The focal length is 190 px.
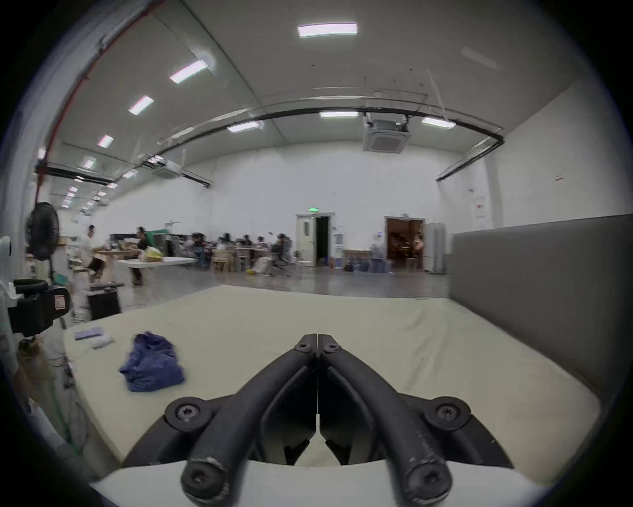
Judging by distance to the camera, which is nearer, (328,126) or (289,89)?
(289,89)

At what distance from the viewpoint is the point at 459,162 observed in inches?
233.63

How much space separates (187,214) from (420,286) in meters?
10.731

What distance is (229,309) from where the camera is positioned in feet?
3.311

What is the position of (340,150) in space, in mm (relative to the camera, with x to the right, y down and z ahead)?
(997, -4273, 7017)

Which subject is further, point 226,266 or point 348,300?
point 226,266

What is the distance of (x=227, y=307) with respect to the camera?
3.424 ft

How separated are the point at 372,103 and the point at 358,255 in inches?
201.91

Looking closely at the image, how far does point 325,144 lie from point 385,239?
468.6 cm

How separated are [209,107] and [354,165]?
576.0 cm

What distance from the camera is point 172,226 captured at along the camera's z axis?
8.442 meters

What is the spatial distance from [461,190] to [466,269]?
7936 millimetres

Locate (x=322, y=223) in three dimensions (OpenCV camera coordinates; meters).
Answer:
(0.263, -1.207, 7.500)

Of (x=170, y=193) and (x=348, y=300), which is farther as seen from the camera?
(x=170, y=193)

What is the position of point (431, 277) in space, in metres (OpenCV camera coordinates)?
(3.699, 0.776, 5.261)

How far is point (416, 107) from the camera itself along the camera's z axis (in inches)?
153.26

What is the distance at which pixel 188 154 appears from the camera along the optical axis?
7117 mm

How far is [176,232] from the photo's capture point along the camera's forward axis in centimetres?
845.6

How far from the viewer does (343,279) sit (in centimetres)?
524.0

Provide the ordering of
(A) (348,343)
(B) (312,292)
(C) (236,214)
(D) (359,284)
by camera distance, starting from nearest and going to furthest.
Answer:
(A) (348,343)
(B) (312,292)
(D) (359,284)
(C) (236,214)

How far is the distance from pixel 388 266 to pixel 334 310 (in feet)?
18.226

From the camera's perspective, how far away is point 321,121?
5698 millimetres

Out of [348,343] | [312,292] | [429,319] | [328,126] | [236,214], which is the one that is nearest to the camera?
[348,343]
